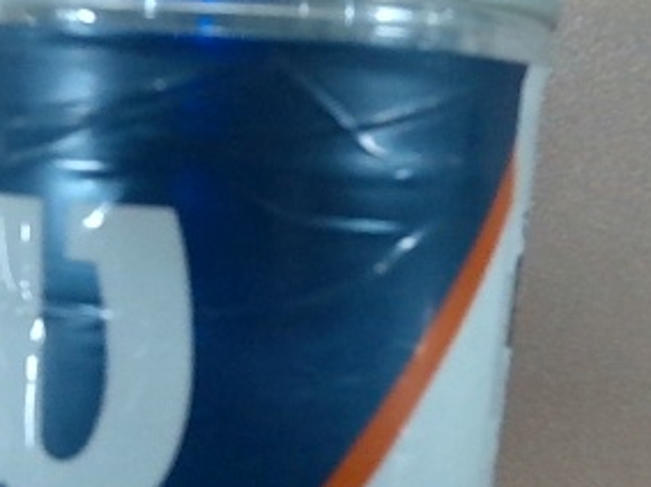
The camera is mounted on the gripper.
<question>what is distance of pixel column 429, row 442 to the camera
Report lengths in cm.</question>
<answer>8.5 centimetres</answer>
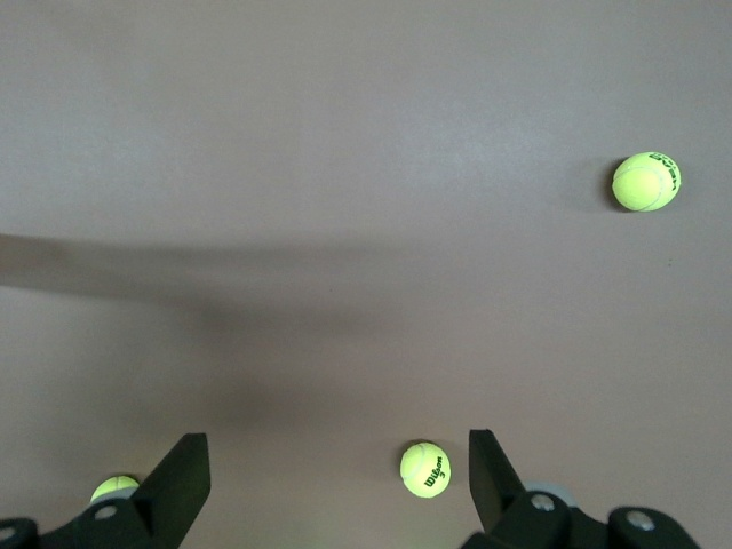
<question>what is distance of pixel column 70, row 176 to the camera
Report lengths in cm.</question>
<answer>60.1 centimetres</answer>
